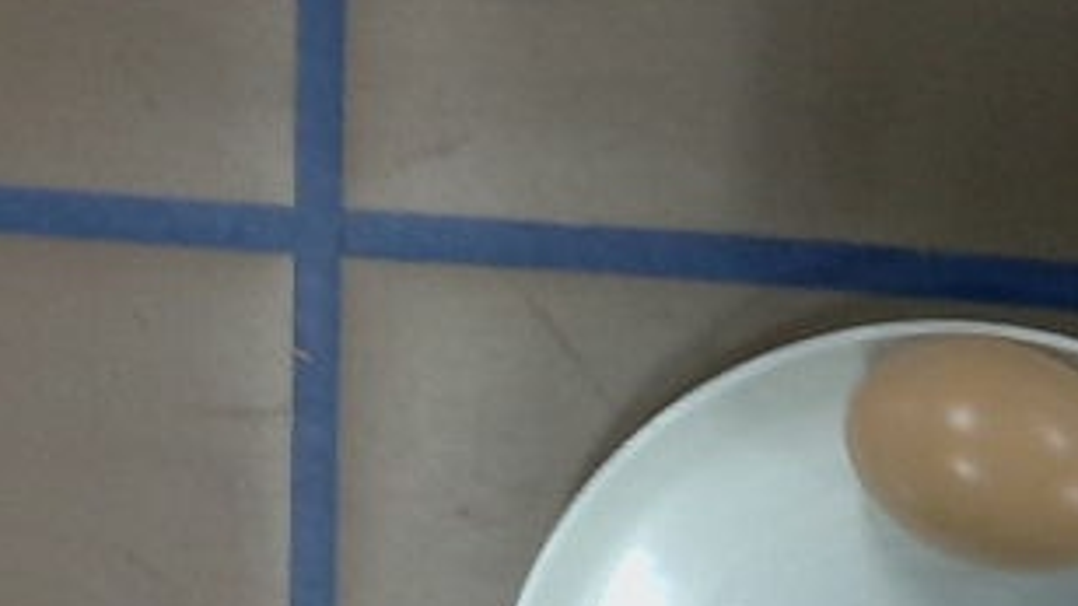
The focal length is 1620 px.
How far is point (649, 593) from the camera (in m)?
0.341
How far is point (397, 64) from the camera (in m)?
0.332
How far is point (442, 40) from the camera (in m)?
0.331
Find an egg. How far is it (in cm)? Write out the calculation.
Position in the image: (988, 446)
Edge pixels: (997, 338), (997, 565)
Span in pixels = 565 − 338 = 227 px
Real span ≈ 4.6 cm
Depth = focal length × real span ÷ span in pixels = 1620 × 4.6 ÷ 227 = 32.8 cm
